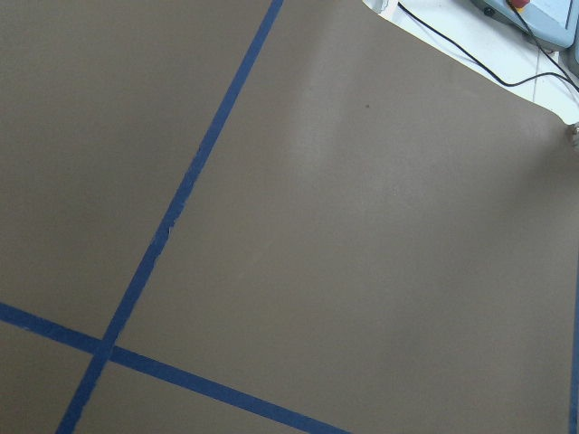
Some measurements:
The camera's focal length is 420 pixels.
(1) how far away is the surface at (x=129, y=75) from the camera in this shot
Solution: About 34.1 centimeters.
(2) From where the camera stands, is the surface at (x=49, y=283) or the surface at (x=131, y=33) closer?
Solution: The surface at (x=49, y=283).
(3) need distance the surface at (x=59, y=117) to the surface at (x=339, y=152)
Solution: About 22.9 centimeters.
